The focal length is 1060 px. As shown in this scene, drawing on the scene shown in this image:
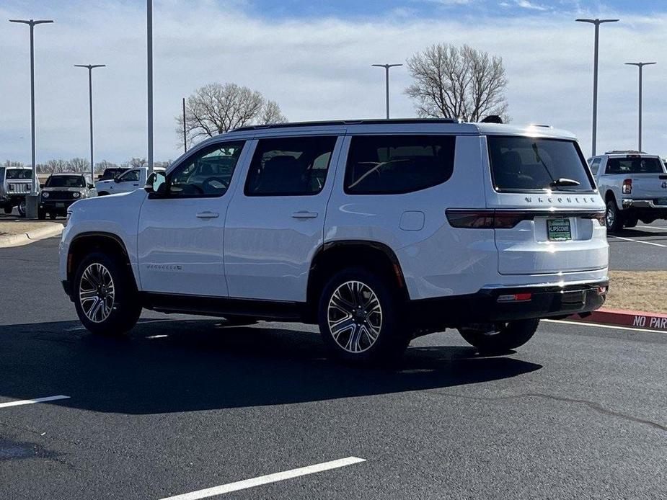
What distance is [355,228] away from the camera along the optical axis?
8625mm

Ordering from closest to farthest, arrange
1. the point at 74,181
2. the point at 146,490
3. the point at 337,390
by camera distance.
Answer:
1. the point at 146,490
2. the point at 337,390
3. the point at 74,181

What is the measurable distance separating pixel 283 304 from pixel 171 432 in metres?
2.83

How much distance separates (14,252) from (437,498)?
19.4 metres

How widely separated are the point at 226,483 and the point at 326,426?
1.34 metres

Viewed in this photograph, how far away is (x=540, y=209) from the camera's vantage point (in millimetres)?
8289

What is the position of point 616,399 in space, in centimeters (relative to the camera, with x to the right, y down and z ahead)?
(198, 105, 743)

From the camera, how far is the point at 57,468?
222 inches

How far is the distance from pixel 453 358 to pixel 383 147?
1.98 meters

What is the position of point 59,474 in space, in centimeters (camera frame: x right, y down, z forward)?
(-143, 117, 553)

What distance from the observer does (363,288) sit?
28.4ft

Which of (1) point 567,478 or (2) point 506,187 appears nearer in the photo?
(1) point 567,478

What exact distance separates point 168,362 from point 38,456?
3.13 meters

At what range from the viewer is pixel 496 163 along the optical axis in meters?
8.34

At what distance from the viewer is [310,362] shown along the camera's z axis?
9.00 meters

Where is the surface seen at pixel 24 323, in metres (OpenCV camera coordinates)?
(-3.32, 0.79, 11.42)

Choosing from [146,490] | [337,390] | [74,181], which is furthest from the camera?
[74,181]

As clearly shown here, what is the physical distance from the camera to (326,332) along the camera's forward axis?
8.86 metres

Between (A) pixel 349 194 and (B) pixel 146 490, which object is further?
(A) pixel 349 194

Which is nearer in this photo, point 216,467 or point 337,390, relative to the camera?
point 216,467

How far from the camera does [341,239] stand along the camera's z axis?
8695 millimetres

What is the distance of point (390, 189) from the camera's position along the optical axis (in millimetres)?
8578

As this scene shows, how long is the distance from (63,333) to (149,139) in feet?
78.3
